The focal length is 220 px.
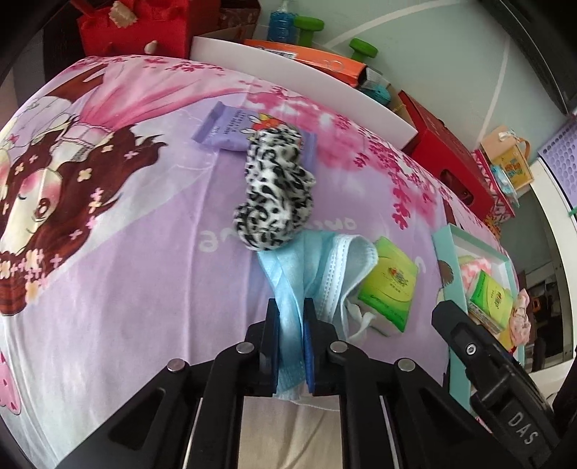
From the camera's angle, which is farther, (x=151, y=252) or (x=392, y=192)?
(x=392, y=192)

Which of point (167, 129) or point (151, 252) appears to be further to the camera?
point (167, 129)

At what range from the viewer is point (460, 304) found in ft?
0.559

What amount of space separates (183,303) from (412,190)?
0.285 m

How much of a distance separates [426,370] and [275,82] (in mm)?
412

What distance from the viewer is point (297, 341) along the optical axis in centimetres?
9.7

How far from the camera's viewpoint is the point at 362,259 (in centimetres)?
11.4

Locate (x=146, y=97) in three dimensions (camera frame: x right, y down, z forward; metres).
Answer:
(-0.153, -0.152, 0.171)

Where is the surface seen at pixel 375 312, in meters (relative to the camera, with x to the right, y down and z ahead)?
(0.057, 0.050, 0.131)

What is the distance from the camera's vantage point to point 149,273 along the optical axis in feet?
0.352

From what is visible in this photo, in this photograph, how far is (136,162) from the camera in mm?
135

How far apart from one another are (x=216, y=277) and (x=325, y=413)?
11.0cm

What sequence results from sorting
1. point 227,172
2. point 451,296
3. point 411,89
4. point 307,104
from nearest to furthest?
point 227,172, point 451,296, point 307,104, point 411,89

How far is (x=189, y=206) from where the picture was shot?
13.6cm

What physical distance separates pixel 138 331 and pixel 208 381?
0.218 ft

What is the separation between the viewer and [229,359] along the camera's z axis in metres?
0.066

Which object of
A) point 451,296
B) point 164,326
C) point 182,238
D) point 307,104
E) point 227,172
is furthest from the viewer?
point 307,104

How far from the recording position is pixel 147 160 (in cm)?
13.9

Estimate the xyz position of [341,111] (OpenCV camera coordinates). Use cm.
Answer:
(8.4, -19.8, 30.8)

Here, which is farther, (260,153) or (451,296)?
(451,296)

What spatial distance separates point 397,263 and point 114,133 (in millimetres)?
266

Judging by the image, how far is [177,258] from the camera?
0.387 feet

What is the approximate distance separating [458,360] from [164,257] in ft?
0.901
